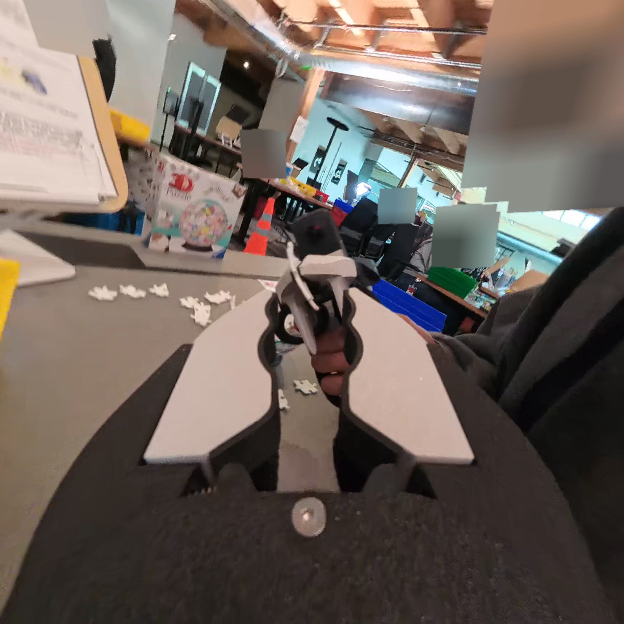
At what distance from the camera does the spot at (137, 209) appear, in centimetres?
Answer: Approximately 194.5 cm.
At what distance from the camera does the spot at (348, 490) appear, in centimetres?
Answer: Approximately 31.8 cm.
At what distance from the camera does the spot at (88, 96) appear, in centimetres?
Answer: Approximately 40.9 cm.
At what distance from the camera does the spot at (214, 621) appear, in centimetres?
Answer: Approximately 3.8 cm.
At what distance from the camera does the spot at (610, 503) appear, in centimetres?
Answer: Approximately 19.0 cm.
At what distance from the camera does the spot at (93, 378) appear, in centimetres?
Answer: Approximately 30.8 cm.
